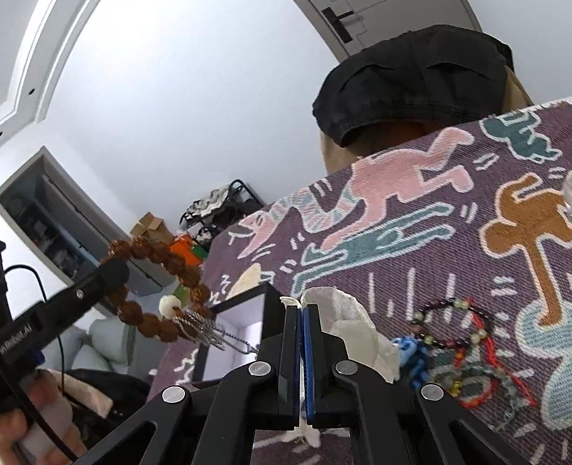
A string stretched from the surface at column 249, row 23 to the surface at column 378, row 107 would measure 125.9 centimetres.
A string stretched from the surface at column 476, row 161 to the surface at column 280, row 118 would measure 149.5 centimetres.
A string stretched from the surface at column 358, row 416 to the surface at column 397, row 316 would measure 21.1 centimetres.
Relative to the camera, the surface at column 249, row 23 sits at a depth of 125.1 centimetres.
